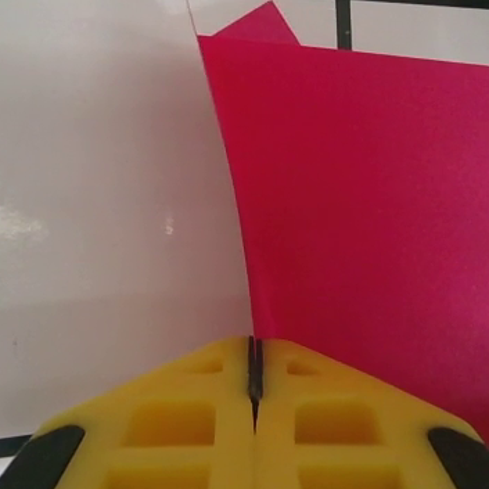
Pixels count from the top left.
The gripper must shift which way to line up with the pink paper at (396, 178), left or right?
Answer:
Should be right.
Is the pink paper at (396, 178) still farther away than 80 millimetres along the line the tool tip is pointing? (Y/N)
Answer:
N
